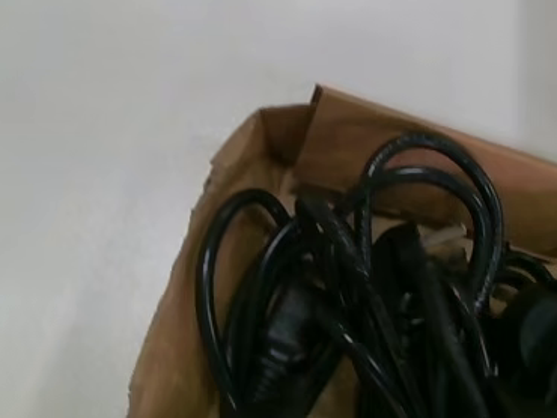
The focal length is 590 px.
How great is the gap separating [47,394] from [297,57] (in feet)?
0.655

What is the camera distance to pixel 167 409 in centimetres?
22.8

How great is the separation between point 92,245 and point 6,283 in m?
0.037

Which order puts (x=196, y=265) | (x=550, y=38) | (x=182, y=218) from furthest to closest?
(x=550, y=38) → (x=182, y=218) → (x=196, y=265)

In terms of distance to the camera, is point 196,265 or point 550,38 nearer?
point 196,265

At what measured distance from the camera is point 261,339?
241mm

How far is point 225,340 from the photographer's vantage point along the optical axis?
0.799 feet

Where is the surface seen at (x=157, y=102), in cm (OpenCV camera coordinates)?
(-6.0, -5.4, 30.4)

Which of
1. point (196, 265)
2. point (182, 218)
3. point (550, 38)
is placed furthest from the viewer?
point (550, 38)

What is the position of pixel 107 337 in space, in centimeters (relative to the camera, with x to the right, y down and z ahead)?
(-7.2, 5.4, 26.5)

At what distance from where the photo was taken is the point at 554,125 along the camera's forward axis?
1.060 feet

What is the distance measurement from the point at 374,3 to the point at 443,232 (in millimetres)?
147

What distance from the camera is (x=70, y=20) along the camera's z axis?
0.315m

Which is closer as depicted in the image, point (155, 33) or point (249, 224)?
point (249, 224)

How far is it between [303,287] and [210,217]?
4.8cm

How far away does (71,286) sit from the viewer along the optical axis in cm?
27.1

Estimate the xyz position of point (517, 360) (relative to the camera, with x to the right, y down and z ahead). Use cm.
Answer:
(9.5, 6.1, 22.9)

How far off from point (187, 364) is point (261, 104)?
0.139 m

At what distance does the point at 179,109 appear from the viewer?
0.998ft

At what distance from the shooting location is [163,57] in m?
0.313

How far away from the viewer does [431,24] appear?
338 millimetres

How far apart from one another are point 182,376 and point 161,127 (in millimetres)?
126

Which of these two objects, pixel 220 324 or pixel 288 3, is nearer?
pixel 220 324
